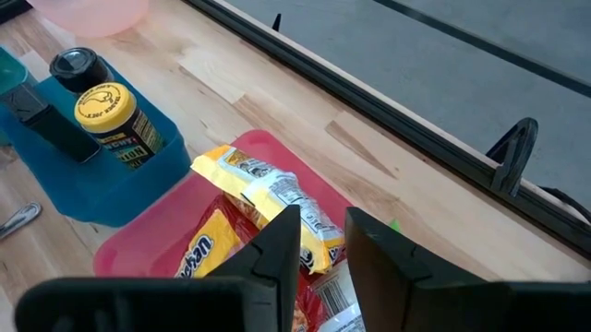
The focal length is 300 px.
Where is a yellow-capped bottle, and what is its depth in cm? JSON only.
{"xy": [112, 118], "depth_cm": 25.4}
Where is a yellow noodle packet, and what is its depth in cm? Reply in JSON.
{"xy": [263, 189], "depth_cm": 20.2}
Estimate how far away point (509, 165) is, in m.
0.300
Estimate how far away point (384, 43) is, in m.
1.692
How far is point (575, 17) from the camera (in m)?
1.716
